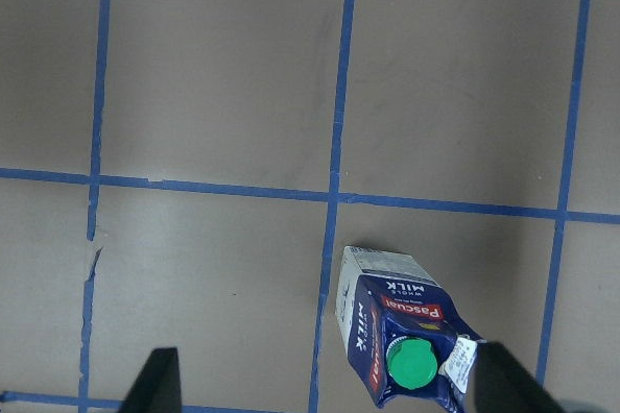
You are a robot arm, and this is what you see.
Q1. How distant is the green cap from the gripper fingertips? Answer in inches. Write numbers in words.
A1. seven inches

